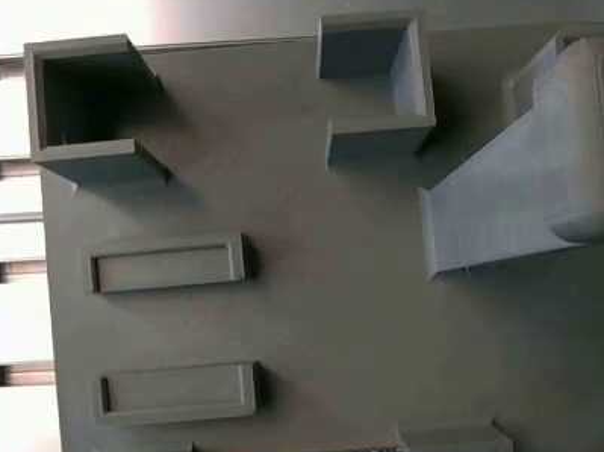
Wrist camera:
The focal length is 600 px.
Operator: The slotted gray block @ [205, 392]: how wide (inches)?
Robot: 0.7 inches
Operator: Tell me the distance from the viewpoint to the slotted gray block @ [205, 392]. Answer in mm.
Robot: 212 millimeters
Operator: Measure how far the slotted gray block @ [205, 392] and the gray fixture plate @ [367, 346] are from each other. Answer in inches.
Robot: 2.4 inches
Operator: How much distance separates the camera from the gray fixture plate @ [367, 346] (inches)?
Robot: 8.7 inches
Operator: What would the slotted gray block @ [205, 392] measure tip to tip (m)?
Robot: 0.056 meters
